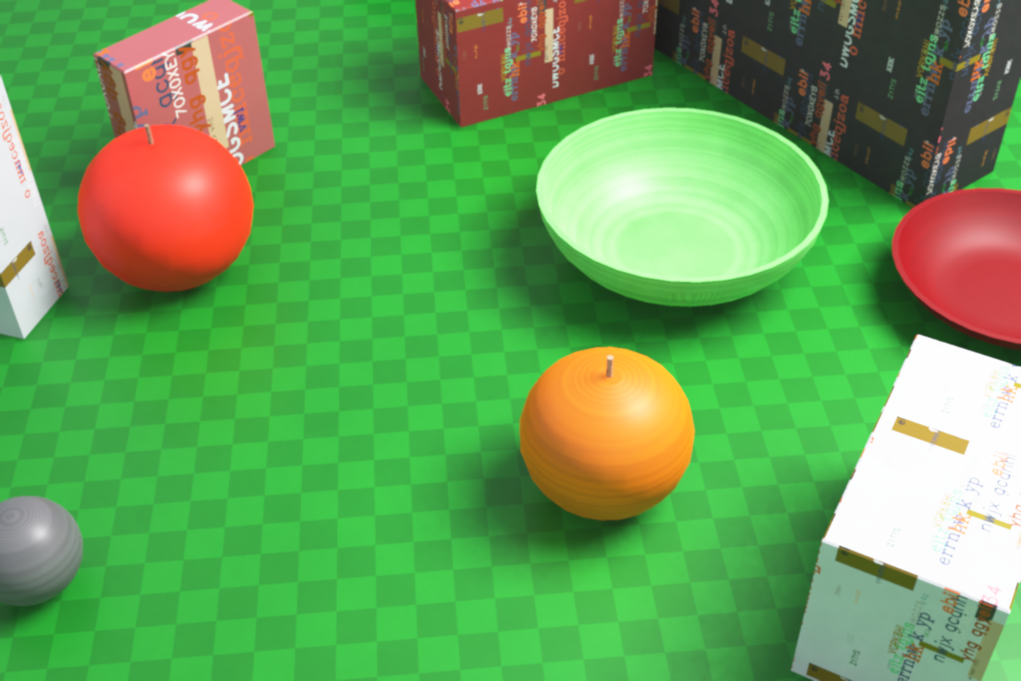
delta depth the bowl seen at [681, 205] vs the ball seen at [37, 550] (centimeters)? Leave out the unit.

20.3

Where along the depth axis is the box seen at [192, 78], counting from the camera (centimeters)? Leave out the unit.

68.1

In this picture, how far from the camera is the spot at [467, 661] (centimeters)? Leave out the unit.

49.7

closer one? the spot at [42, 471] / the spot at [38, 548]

spot at [38, 548]

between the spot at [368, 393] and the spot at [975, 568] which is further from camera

spot at [368, 393]

